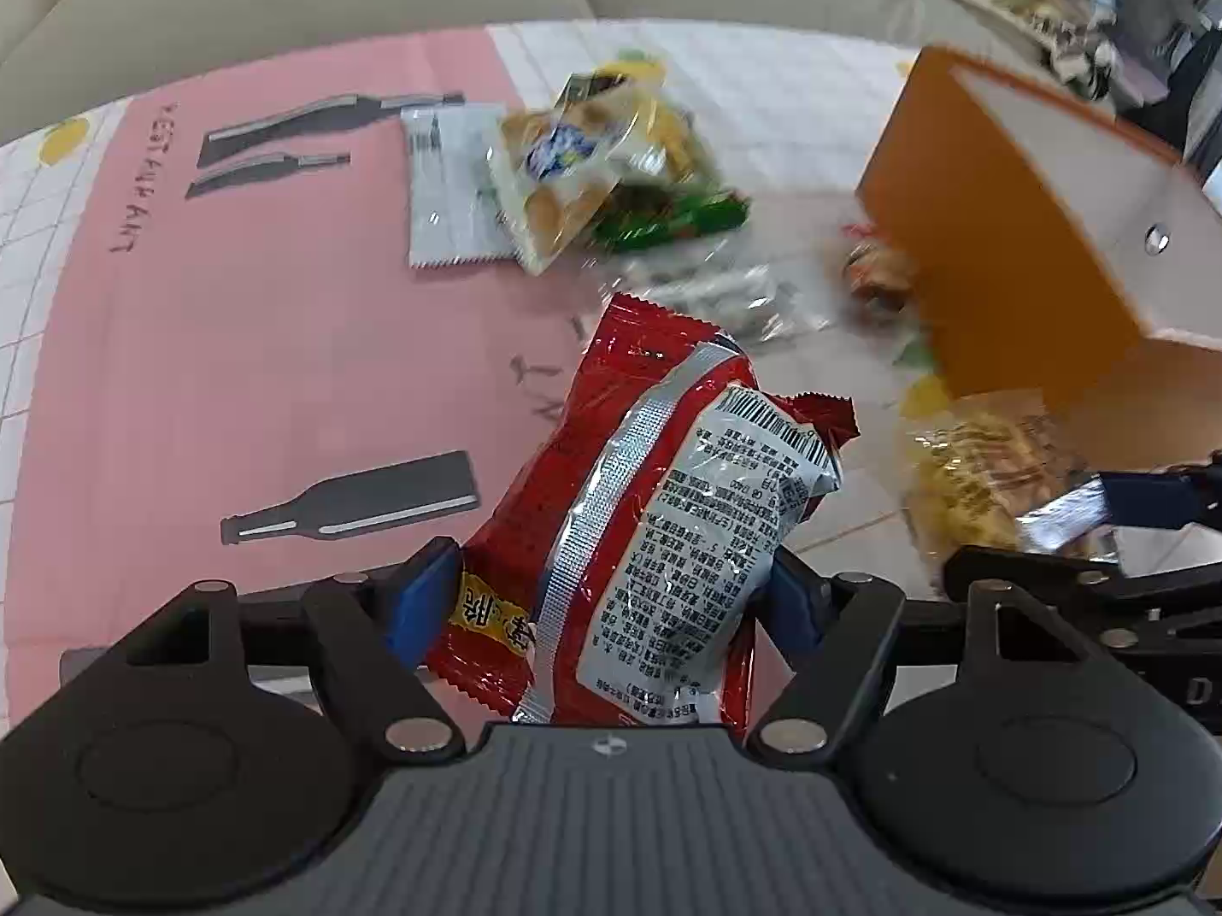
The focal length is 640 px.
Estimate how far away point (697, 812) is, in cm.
4.9
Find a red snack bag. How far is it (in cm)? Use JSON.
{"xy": [636, 538], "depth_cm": 12.1}
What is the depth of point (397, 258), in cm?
28.3
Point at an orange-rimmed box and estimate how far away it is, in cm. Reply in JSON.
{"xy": [1077, 265], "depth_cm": 20.1}
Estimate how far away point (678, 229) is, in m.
0.30
